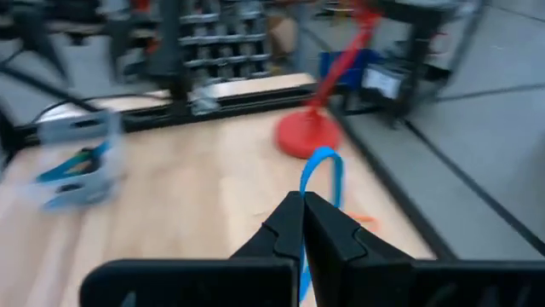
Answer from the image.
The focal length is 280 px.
From the camera's viewpoint, the closer of pixel (510, 29) and pixel (384, 210) is pixel (384, 210).
The camera is separated from pixel (117, 238) by 0.44 m.
Pixel (479, 116) appears at a camera distance of 2.14 m.
Along the camera's viewing axis, pixel (180, 174) is 0.55 m out.
When pixel (480, 100) and pixel (526, 182) are compared by camera distance, the farther is pixel (480, 100).
Pixel (384, 210) and pixel (480, 100) are 2.48 m apart.
Between pixel (479, 116) and pixel (510, 29), the distance is 2.54 m.
